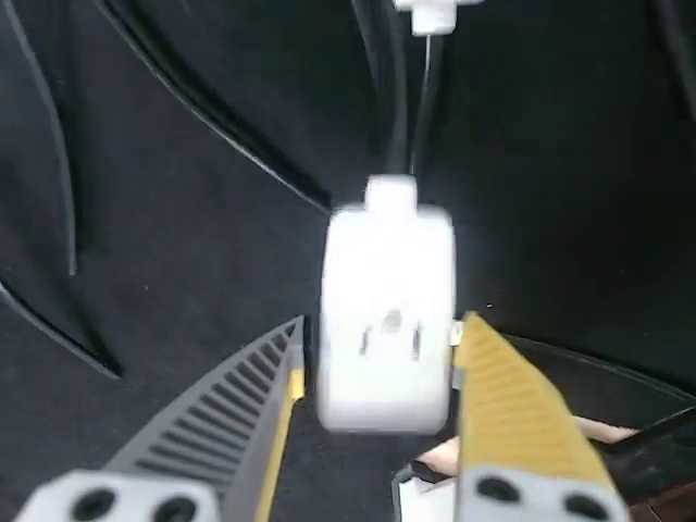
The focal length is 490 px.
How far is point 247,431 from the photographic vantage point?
8.9 cm

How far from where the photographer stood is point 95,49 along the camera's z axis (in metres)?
0.148

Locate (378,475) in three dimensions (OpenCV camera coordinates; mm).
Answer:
(21, 108, 243)

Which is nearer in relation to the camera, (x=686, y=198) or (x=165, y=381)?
(x=686, y=198)

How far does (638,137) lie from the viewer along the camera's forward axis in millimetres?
166

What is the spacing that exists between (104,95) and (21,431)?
0.542 ft

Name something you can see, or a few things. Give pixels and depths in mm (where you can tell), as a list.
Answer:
- white socket block (387, 315): 114 mm
- plug (433, 15)

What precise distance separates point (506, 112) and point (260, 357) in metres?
0.112

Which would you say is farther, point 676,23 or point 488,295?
point 488,295

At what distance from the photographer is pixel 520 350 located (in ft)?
0.687

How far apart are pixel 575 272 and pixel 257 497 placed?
153 millimetres

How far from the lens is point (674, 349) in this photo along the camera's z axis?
211 millimetres

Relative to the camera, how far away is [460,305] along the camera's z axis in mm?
197

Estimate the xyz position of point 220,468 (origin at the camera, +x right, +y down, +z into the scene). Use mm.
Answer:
(-19, 34, 80)

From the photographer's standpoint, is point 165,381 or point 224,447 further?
point 165,381

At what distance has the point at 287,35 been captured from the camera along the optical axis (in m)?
0.148

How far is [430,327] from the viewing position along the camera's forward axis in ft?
0.381

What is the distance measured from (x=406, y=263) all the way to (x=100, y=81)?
0.111m
